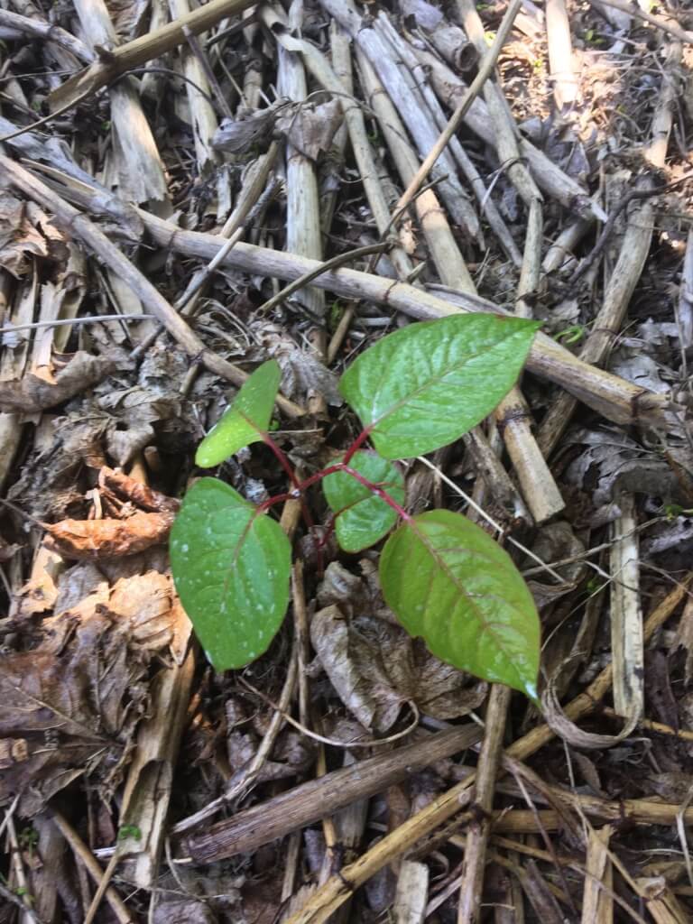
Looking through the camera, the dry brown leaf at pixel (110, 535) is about 36.5 centimeters away.
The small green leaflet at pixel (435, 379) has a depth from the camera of 30.0 centimeters.
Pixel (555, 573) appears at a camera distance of 34.8 centimeters.
